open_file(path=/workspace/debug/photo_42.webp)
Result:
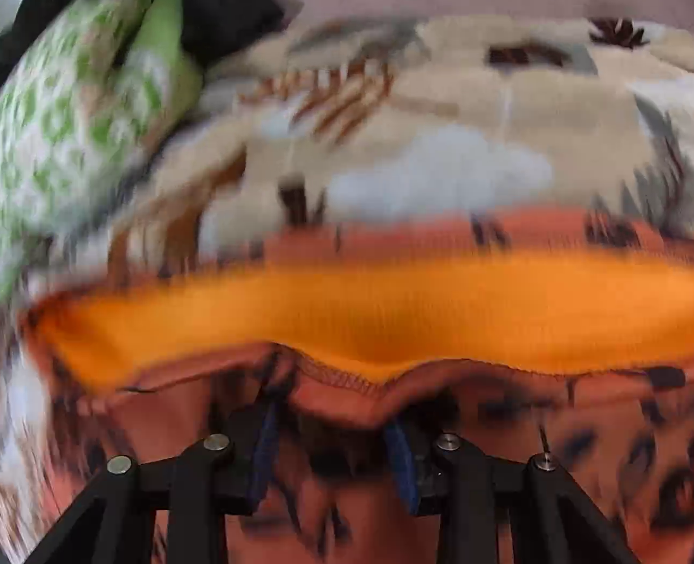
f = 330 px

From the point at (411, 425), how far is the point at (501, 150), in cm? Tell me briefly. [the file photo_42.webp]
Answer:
roughly 13.2 cm
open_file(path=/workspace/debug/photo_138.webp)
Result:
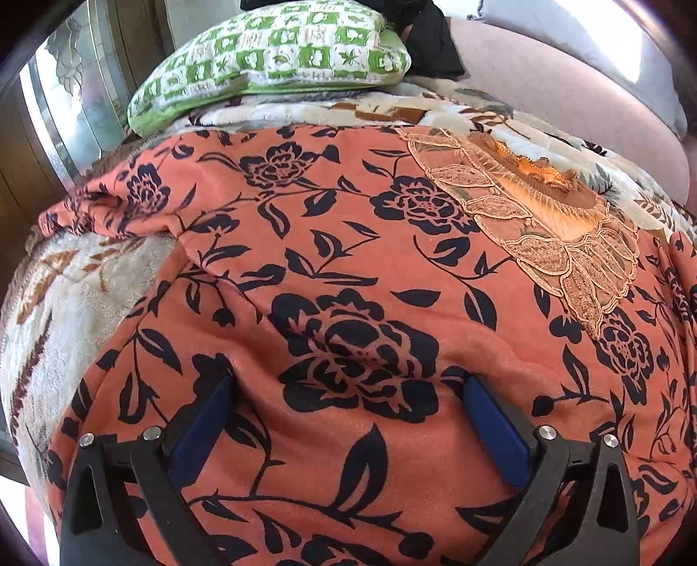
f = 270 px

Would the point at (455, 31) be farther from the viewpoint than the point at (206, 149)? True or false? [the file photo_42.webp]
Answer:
False
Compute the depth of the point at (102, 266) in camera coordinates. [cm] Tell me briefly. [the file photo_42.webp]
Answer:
Roughly 21.4 cm.
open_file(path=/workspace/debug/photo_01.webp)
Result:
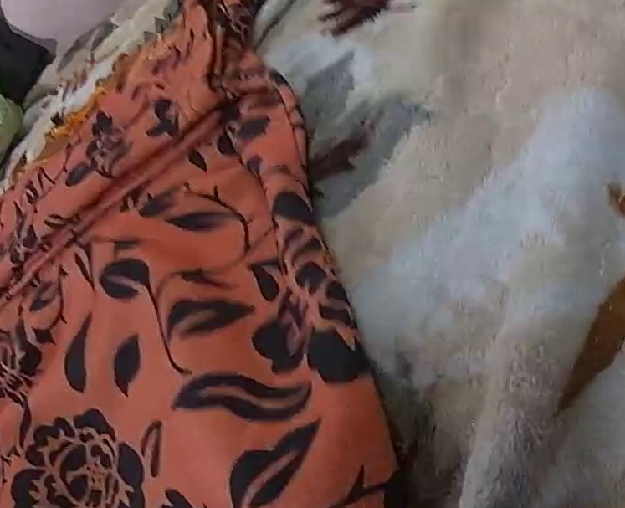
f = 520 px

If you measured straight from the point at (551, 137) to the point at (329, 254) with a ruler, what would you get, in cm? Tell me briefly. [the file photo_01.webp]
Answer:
Around 8.3 cm.
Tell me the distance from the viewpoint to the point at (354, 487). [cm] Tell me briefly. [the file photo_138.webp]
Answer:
Estimated at 7.3 cm.
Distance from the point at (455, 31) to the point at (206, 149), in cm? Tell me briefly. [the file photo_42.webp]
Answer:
Around 21.2 cm, point to point.
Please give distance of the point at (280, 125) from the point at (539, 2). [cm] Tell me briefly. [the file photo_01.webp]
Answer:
~12.2 cm
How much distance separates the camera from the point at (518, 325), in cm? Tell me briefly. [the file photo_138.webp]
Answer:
Estimated at 10.9 cm.
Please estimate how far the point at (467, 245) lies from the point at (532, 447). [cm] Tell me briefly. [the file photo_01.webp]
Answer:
It's about 6.2 cm.
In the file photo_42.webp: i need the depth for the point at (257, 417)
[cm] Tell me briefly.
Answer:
It's roughly 8.7 cm from the lens.
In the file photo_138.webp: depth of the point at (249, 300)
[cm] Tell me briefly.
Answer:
Its depth is about 11.6 cm.
